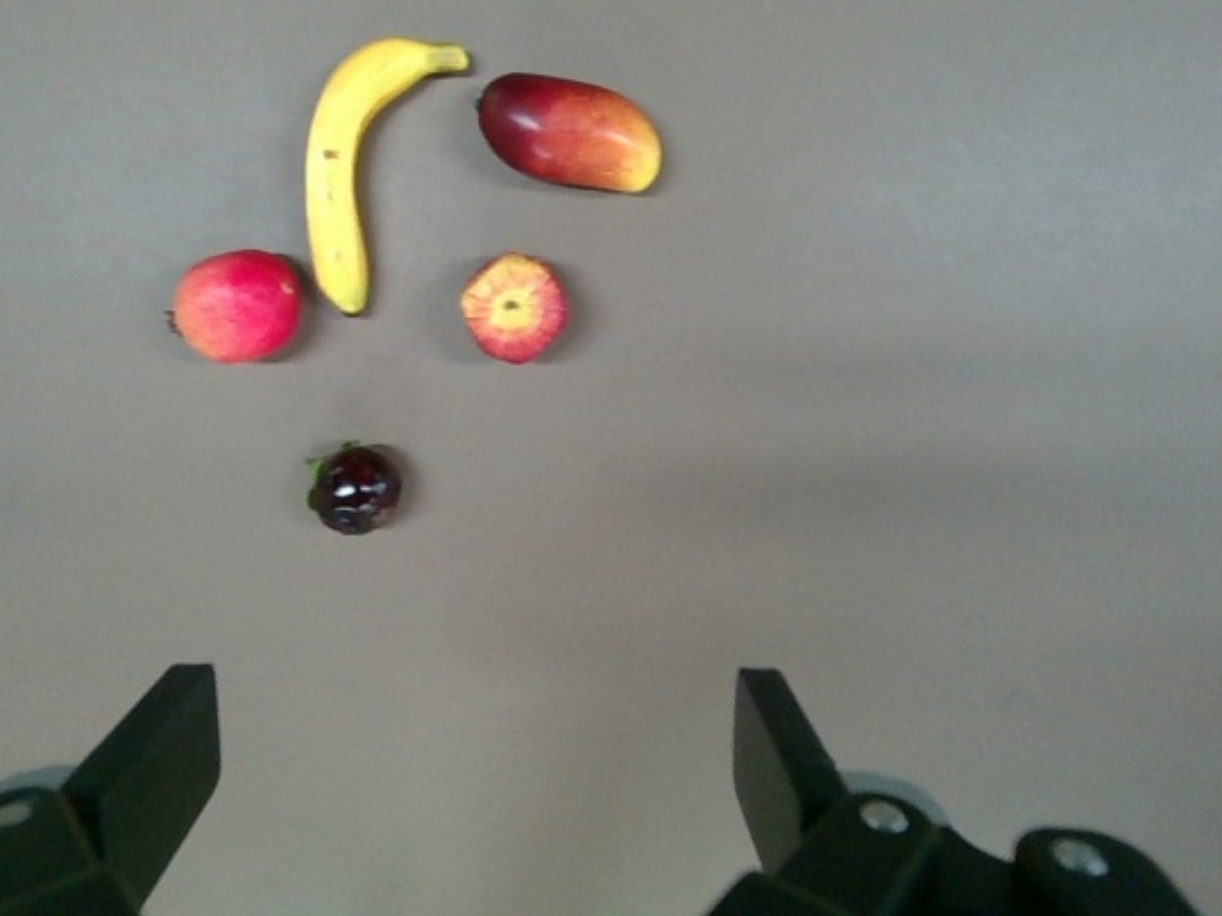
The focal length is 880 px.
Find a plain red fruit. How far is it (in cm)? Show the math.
Location: (239, 302)
Edges: (173, 306), (300, 306)
Size in the image = 300 - 173 = 127 px
Physical size ≈ 7.9 cm
Depth = focal length · physical size / size in the image = 880 · 7.9 / 127 = 54.7 cm
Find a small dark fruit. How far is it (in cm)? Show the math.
Location: (354, 495)
Edges: (354, 443), (354, 533)
Size in the image = 533 - 443 = 90 px
Physical size ≈ 6.2 cm
Depth = focal length · physical size / size in the image = 880 · 6.2 / 90 = 60.6 cm
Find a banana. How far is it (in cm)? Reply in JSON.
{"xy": [379, 71], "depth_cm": 56.6}
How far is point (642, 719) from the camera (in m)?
0.655
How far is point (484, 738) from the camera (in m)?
0.661
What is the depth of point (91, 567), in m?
0.651
